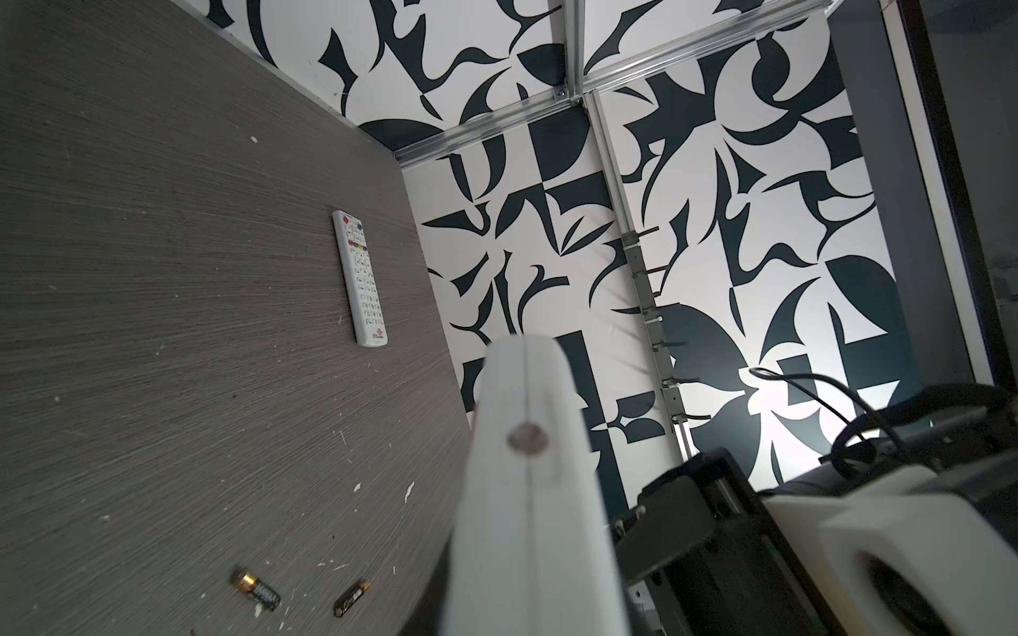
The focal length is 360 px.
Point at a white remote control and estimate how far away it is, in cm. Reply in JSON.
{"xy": [369, 327], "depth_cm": 48.3}
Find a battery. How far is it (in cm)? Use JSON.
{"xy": [249, 584], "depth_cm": 27.1}
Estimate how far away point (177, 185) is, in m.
0.304
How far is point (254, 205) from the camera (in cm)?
37.7
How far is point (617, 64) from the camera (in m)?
0.744
